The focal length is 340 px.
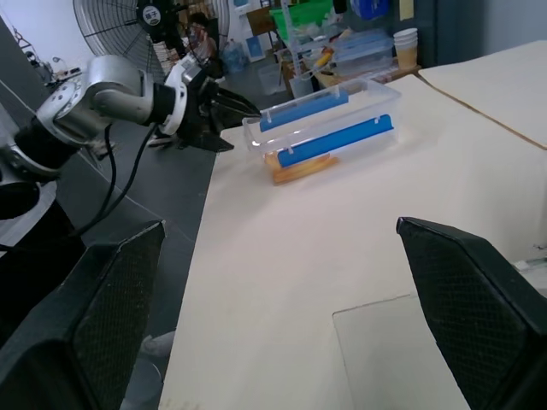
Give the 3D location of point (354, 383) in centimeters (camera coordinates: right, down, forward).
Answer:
(5.3, 11.0, 20.5)

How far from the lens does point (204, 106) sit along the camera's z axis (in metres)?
0.432

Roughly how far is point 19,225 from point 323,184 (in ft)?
1.376

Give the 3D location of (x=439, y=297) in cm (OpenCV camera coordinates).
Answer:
(4.1, 2.2, 8.0)

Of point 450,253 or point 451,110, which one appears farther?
point 451,110

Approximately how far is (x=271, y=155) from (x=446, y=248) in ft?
1.141

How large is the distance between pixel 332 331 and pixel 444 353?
174 millimetres

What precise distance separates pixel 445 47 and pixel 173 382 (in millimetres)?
1026

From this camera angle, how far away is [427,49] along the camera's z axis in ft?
3.106

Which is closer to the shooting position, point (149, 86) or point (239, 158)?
point (149, 86)

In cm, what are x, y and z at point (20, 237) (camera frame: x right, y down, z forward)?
(-34.3, 4.8, 46.7)

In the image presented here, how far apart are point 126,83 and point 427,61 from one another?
2.957 feet

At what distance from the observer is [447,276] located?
0.076m

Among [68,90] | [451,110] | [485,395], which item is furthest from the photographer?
[451,110]

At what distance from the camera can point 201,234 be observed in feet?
1.325

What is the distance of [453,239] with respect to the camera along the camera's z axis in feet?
0.245

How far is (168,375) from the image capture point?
0.253 m

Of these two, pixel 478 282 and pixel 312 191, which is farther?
pixel 312 191

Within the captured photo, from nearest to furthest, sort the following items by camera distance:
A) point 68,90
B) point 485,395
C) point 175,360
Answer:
point 485,395
point 175,360
point 68,90

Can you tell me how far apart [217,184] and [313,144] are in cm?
16.0

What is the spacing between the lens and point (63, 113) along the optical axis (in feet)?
1.186

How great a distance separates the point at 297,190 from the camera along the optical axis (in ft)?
1.402

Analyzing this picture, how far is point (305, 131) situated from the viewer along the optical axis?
0.407 meters
